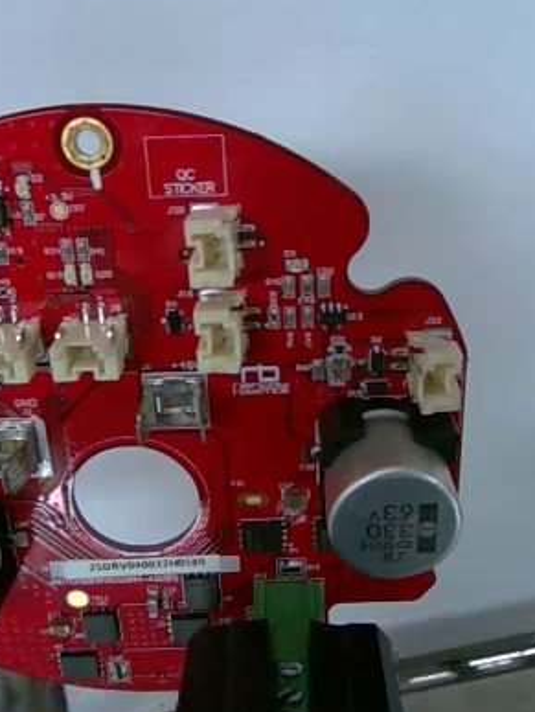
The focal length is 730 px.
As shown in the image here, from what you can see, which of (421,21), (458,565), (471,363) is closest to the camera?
(421,21)

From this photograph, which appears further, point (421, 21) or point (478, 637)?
point (478, 637)

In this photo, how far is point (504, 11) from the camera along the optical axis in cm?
14.3

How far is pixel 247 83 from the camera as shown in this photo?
142mm

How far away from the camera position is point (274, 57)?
0.141 meters

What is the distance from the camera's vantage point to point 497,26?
0.473ft

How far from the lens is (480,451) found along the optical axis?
0.593ft

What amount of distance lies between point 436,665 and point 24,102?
174 mm

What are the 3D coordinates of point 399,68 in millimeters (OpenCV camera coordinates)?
(27, -59, 145)

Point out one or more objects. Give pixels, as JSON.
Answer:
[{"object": "circuit board", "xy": [144, 381]}]

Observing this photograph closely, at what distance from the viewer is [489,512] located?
0.188 meters

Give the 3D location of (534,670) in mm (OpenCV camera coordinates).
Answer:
(72, 85, 198)

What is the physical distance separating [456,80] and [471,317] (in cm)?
5.4

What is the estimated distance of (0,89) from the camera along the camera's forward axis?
137 mm

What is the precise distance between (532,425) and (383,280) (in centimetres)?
5.6

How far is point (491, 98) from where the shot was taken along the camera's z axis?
14.9cm

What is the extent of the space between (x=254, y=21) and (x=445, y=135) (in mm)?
47

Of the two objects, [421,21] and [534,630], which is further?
[534,630]
